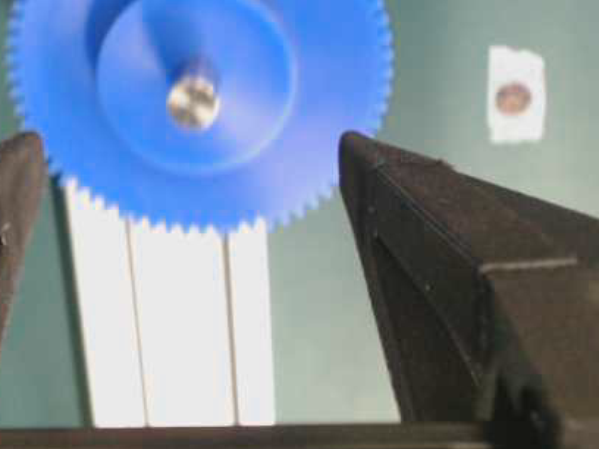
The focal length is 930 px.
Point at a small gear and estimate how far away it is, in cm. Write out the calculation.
Pixel: (201, 41)
Opposite edges: (9, 32), (390, 72)
Size in the image = sqrt((390 - 9)^2 + (72 - 32)^2) = 383 px
Actual size: about 10.1 cm
Distance from the camera = focal length * actual size / size in the image = 930 * 10.1 / 383 = 24.5 cm
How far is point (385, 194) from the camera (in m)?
0.14
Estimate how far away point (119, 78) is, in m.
0.24
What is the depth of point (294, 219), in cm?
31.9
